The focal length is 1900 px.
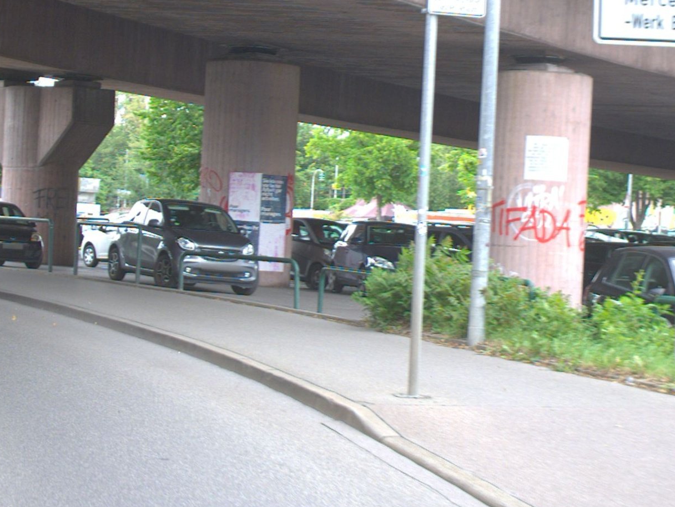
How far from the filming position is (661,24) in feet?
54.3

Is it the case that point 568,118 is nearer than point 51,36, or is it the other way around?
point 568,118

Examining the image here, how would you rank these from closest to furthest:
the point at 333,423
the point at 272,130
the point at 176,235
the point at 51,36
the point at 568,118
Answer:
the point at 333,423 → the point at 176,235 → the point at 568,118 → the point at 272,130 → the point at 51,36

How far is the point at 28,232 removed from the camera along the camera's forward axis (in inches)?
1608

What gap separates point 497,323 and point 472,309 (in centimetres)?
74

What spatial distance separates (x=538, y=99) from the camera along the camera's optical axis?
115 feet

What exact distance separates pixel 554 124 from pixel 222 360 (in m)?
18.3

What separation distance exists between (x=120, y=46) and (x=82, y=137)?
2500 mm

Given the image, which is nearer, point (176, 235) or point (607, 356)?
point (607, 356)

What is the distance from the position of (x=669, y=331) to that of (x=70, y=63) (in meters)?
31.4

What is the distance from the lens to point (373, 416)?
1273 centimetres

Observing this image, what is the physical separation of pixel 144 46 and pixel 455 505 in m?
40.4

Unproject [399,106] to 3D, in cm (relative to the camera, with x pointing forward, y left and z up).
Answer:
(5637, -185, 432)

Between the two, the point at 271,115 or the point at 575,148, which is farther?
the point at 271,115

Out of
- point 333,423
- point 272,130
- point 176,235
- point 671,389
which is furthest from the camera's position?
point 272,130

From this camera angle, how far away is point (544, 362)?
58.5 ft

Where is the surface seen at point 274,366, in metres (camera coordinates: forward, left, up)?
(16.14, 0.53, -0.95)

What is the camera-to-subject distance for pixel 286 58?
3987 cm

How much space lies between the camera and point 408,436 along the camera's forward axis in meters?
12.2

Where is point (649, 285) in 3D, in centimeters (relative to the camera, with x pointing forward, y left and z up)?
(1764, -287, -29)

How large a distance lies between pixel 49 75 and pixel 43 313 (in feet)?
88.9

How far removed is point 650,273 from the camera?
17.7m

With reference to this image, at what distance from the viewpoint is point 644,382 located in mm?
15698
